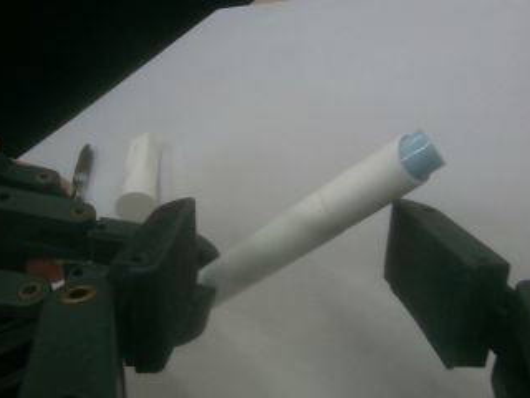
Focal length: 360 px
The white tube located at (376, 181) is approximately 0.012m in width.
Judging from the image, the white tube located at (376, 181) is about 0.069m long.
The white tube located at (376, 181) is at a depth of 0.089m.
